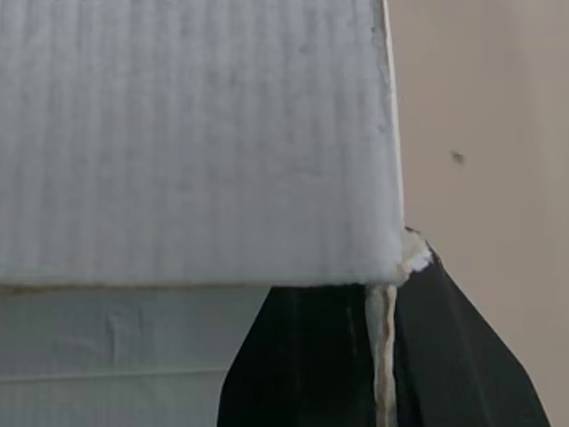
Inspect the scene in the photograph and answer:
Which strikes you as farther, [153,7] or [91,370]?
[91,370]

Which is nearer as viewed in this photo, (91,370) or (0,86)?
(0,86)

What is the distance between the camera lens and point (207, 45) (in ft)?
0.200

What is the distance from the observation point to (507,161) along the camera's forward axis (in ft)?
0.493

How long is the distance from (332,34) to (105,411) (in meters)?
0.086

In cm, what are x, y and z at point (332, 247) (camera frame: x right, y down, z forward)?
(0.5, 0.3, 6.3)

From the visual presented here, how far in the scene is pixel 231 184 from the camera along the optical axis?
2.38 inches

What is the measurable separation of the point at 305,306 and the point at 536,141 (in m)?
0.110

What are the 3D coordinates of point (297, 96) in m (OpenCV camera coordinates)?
(0.001, -0.012, 0.061)

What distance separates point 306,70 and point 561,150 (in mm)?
114

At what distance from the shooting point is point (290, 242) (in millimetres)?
62

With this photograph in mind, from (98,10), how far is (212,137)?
1.7 centimetres

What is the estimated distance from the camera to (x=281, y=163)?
0.061 m

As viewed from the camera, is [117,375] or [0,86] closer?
[0,86]

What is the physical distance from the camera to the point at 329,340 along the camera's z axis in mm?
65

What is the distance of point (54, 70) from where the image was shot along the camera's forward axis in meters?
0.060

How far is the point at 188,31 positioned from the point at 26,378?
82 mm

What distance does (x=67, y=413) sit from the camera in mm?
116

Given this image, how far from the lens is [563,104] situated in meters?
0.158

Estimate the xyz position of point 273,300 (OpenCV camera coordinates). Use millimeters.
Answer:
(-1, 9, 67)

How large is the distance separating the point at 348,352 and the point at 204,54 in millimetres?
33
